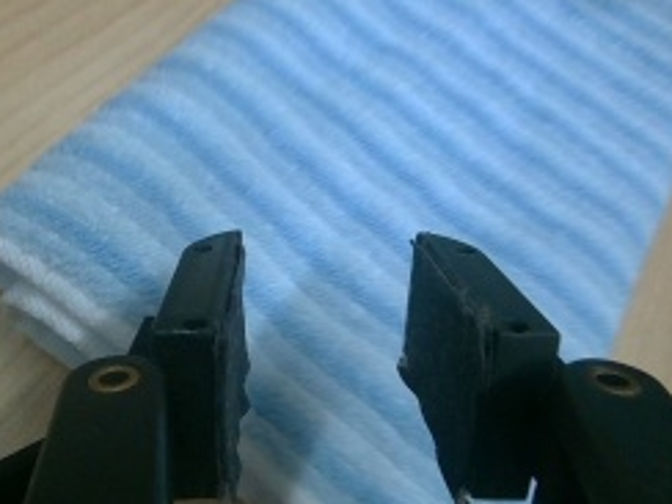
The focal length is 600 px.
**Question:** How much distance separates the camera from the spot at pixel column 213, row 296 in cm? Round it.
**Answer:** About 8 centimeters

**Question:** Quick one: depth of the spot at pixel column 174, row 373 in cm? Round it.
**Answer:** About 7 centimeters

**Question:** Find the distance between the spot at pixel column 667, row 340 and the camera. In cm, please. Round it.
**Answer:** About 19 centimeters

